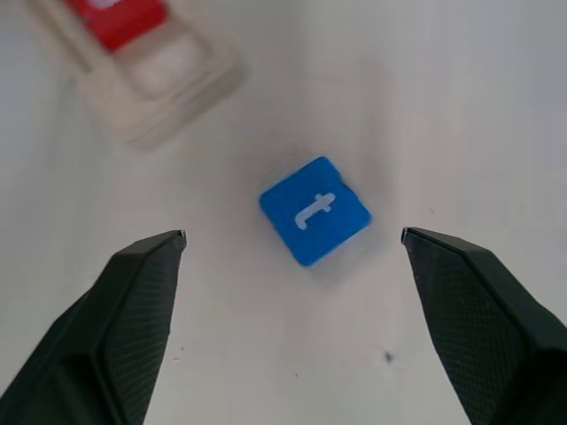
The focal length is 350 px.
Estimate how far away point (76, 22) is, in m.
0.177
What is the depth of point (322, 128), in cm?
17.9
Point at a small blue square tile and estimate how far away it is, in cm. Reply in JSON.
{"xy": [314, 210], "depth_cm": 14.7}
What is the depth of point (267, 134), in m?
0.178
